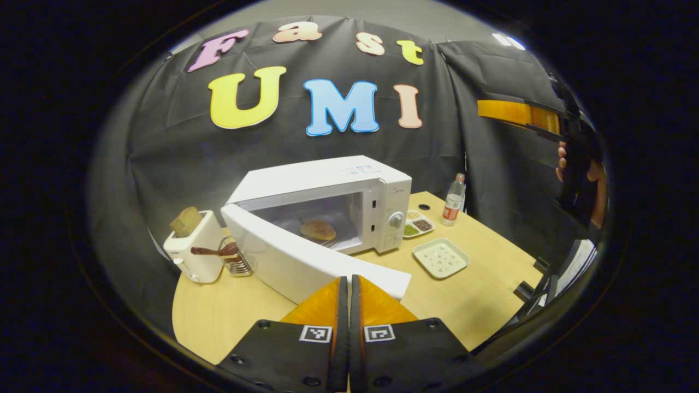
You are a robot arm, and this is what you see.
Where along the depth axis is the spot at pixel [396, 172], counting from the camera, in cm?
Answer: about 43.5cm
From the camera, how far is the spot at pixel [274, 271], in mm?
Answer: about 246mm
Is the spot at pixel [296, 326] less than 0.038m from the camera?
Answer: no
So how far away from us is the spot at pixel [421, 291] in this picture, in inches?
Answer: about 14.0in
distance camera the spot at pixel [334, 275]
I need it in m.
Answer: about 0.150m
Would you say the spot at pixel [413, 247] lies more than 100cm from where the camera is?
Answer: no
